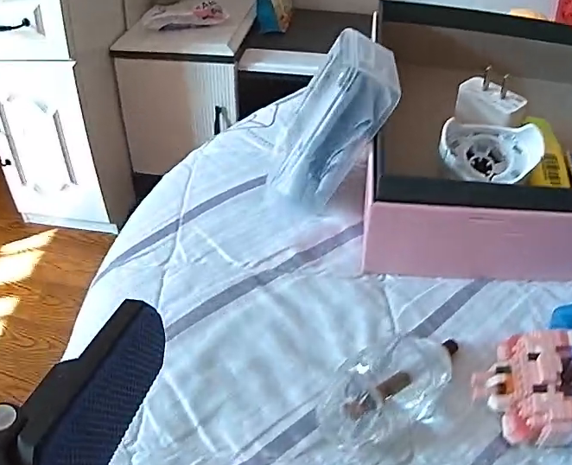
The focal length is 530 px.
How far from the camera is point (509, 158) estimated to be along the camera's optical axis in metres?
0.257

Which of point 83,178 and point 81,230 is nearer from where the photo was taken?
point 83,178

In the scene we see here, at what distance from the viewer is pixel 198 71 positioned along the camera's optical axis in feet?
3.587

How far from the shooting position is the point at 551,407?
0.176 metres

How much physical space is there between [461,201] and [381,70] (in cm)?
8.0

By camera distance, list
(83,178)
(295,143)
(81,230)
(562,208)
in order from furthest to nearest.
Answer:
(81,230) > (83,178) > (295,143) > (562,208)

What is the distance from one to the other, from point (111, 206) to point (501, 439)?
1.185 metres

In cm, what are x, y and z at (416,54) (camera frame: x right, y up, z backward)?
(10.5, 14.4, -40.5)

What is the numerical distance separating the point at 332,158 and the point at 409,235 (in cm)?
6.0

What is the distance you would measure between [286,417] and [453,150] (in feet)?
0.501

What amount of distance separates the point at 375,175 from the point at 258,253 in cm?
7.1

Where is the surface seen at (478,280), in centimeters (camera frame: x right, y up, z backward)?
(9.5, -2.6, -25.3)

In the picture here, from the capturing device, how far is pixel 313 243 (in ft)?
0.890

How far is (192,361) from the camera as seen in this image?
0.712 ft

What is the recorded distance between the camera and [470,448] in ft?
0.613

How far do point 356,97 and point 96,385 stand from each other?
0.199 metres

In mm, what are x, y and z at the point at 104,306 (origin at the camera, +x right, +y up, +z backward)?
(-87, -37, -243)

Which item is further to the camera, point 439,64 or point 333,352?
point 439,64

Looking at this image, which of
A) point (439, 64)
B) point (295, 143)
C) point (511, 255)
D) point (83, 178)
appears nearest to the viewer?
point (511, 255)

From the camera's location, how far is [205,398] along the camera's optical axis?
0.673ft

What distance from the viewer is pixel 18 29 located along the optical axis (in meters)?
0.915

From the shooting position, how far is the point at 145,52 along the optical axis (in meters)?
1.085

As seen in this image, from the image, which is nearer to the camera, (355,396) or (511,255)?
(355,396)
